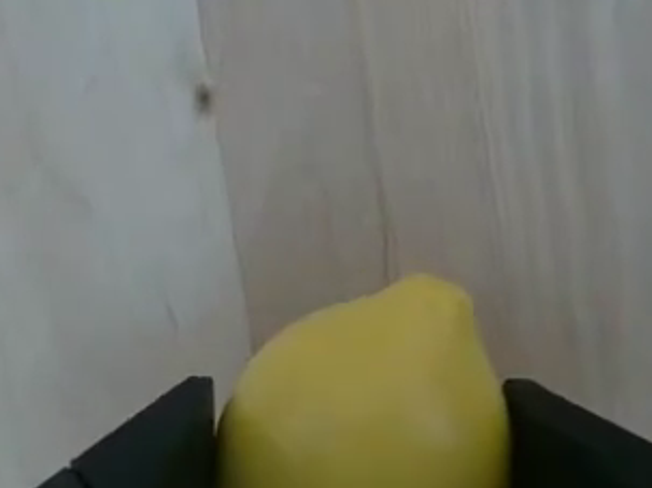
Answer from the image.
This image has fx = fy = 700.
(1) Out of pixel (444, 420) and pixel (125, 394), which is closer in?
a) pixel (125, 394) b) pixel (444, 420)
Solution: b) pixel (444, 420)
(2) In this picture, how far from the camera is the smooth yellow lemon seen at (364, 454)?
a) 0.18 metres b) 0.02 metres c) 0.04 metres d) 0.08 metres
Solution: d) 0.08 metres
(3) Find the distance between pixel (248, 181) and the camera.
a) 0.27 metres b) 0.12 metres
Solution: b) 0.12 metres
(4) Is pixel (427, 314) or pixel (323, 80) the nearer one?
a) pixel (427, 314) b) pixel (323, 80)
Solution: a) pixel (427, 314)
